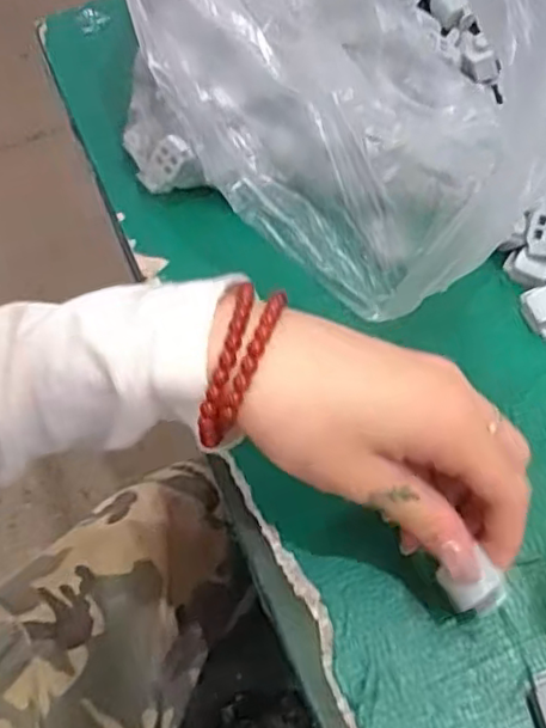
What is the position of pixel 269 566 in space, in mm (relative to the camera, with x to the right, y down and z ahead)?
(0, 84, 336)

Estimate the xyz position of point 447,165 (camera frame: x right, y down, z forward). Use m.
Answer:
(0.083, -0.095, 0.350)

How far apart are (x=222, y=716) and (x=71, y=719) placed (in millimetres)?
561

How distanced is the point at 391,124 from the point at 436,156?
0.091ft

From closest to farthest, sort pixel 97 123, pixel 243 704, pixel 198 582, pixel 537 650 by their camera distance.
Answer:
pixel 537 650
pixel 97 123
pixel 198 582
pixel 243 704

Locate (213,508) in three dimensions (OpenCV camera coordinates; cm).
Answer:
(-4.6, 11.3, 63.8)

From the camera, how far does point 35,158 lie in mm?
1614

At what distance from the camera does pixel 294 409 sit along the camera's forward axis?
0.252 metres

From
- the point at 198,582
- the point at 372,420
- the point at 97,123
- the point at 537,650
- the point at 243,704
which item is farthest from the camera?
the point at 243,704

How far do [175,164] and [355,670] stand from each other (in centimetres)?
25.7

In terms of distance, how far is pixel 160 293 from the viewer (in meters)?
0.277

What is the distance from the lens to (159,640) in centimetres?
55.4

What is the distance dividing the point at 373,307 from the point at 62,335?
5.52 inches

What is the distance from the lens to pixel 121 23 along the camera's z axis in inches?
19.39

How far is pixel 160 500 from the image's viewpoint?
2.047ft

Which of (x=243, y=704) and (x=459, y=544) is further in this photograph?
(x=243, y=704)

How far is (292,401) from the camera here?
25.1 centimetres

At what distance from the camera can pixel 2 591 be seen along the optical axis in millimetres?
564

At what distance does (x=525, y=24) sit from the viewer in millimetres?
262

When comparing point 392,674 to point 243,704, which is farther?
point 243,704

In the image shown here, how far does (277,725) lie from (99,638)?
1.834 feet

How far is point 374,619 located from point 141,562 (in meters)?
0.296
